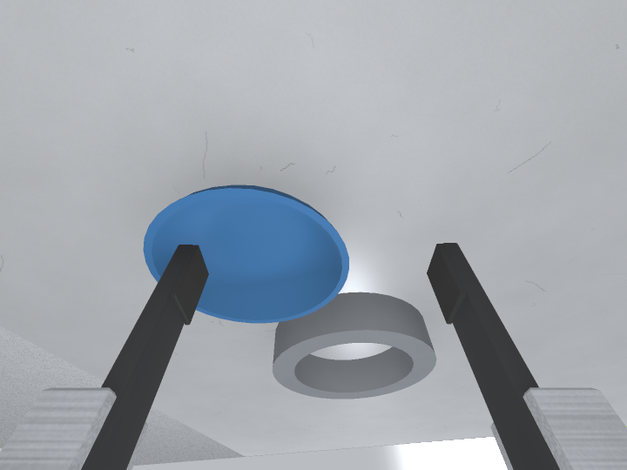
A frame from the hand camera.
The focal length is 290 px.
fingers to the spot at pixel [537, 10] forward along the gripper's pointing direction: 1.2cm
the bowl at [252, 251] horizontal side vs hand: left
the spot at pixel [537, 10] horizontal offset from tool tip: right by 6.1cm
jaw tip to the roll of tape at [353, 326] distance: 5.0cm
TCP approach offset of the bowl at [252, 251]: 1.0cm
